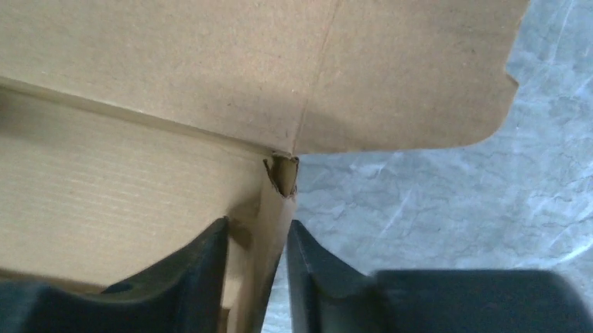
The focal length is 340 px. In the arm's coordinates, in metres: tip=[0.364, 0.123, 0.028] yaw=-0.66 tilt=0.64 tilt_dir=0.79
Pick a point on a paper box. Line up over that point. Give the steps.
Paper box: at (121, 104)
Spot straight below the gripper: (257, 226)
Error right in the image ≈ -0.039 m
Error up in the image ≈ 0.052 m
Image right, in the arm's axes = (cos(yaw), sin(yaw)) = (cos(-0.66), sin(-0.66)) = (0.790, -0.613)
Image up, in the arm's axes = (-sin(yaw), cos(yaw)) = (0.613, 0.790)
Move = error right × image right + error up × image up = -0.039 × (0.790, -0.613) + 0.052 × (0.613, 0.790) = (0.001, 0.065) m
New position = tip + move = (0.364, 0.123) + (0.001, 0.065) = (0.365, 0.188) m
Distance to move = √(0.001² + 0.065²) = 0.065 m
Lined up before the move (within 0.02 m)? 0.065 ≥ 0.02, so no
